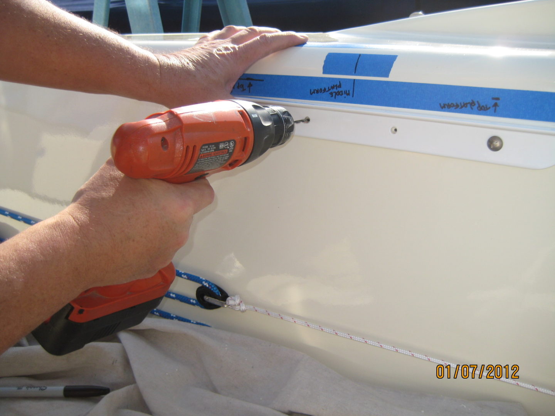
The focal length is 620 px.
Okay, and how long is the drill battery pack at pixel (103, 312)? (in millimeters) 144 mm.
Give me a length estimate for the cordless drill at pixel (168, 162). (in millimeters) 246 mm.
